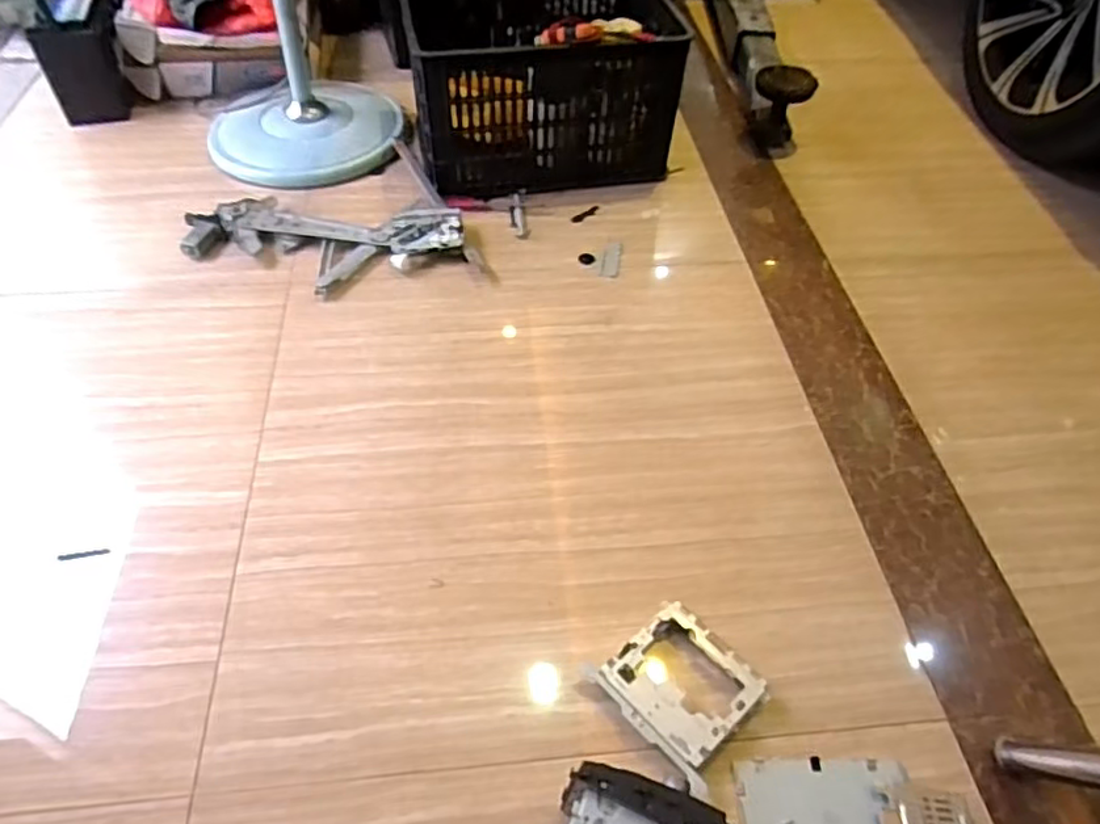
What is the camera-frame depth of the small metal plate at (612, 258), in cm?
129.9
